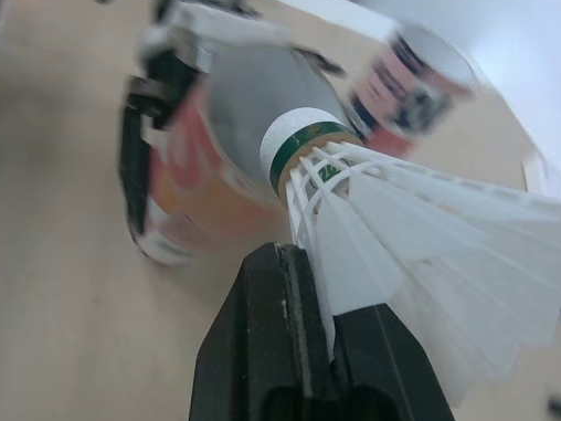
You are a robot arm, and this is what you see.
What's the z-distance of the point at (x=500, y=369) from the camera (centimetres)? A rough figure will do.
8 cm.
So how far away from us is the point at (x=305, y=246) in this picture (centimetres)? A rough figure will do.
8 cm.
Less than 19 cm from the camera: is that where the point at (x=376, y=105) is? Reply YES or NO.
NO.
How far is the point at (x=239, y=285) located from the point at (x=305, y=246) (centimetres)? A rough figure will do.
2 cm.
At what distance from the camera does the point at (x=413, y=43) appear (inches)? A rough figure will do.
12 in.
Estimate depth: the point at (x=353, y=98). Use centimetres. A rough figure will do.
35 cm.
